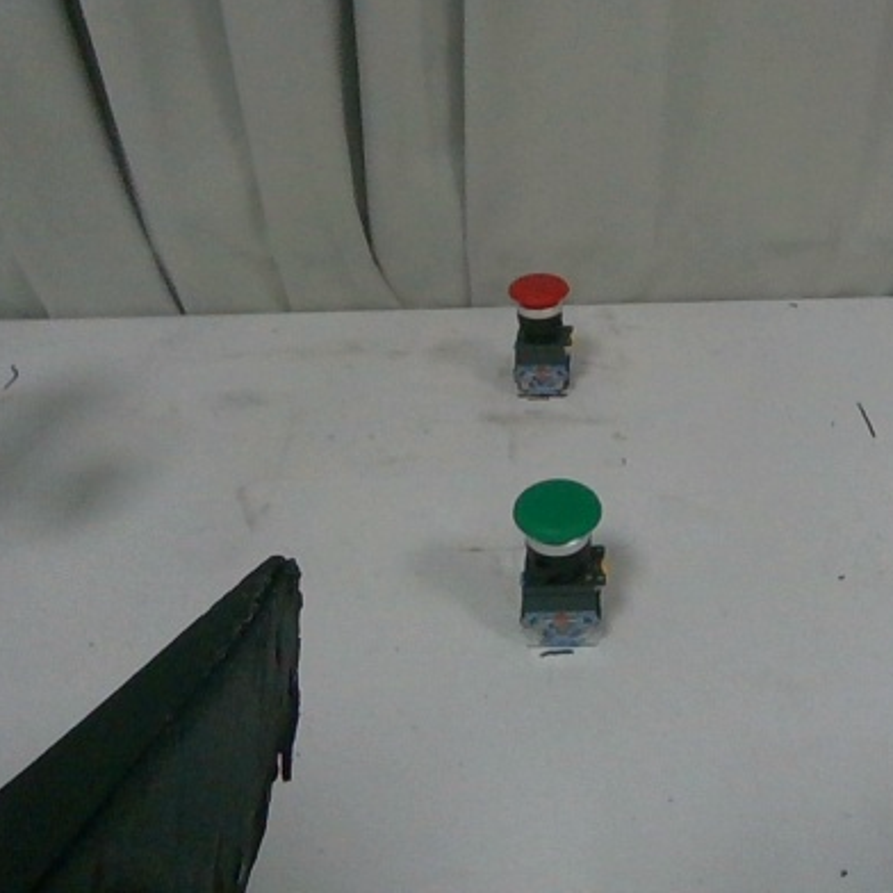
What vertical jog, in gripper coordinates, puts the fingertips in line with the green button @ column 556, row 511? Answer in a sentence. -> The gripper's vertical error to the green button @ column 556, row 511, expressed in its own frame, is 178 mm down.
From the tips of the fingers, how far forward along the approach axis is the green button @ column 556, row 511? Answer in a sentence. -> The forward distance from the fingertips along the tool axis to the green button @ column 556, row 511 is 223 mm.
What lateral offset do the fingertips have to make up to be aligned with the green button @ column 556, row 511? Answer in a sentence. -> The sideways correction needed to align the end effector with the green button @ column 556, row 511 is 11 mm to the left.
